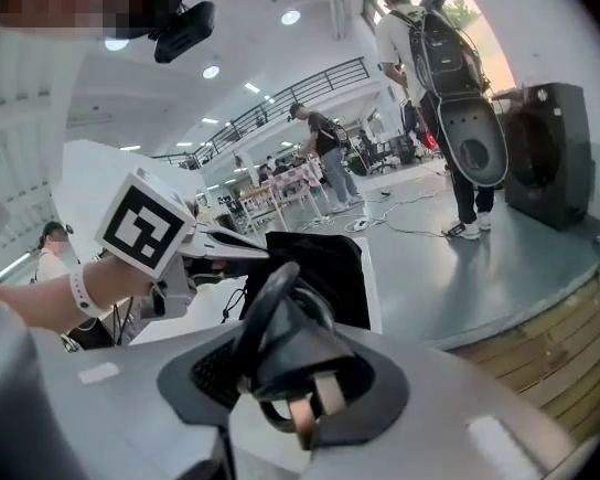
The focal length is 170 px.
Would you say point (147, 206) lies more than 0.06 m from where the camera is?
yes
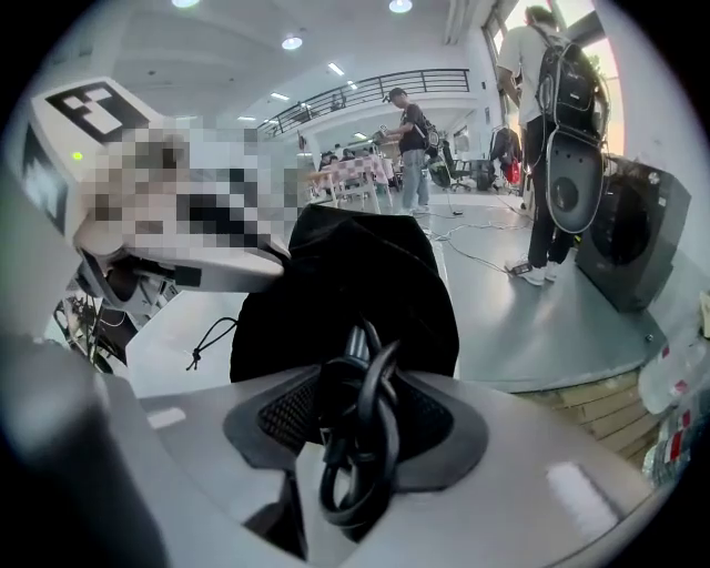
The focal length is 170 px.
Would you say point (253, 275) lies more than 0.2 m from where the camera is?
no
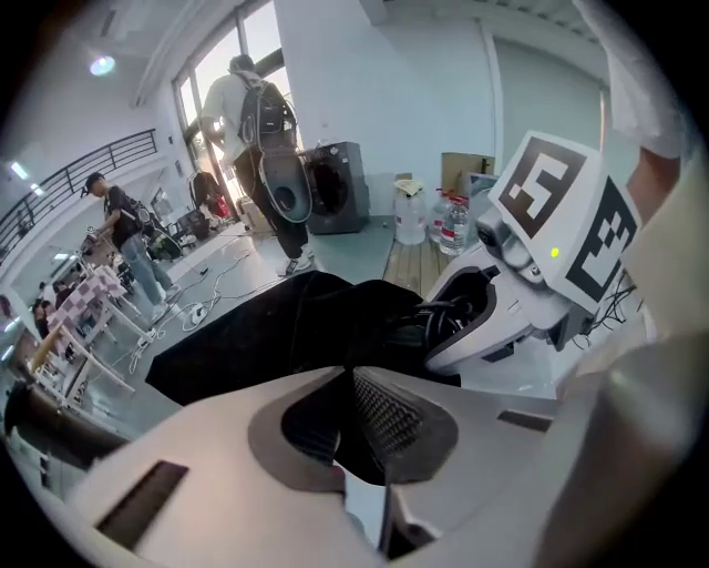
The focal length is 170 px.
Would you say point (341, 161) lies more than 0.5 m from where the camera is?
yes
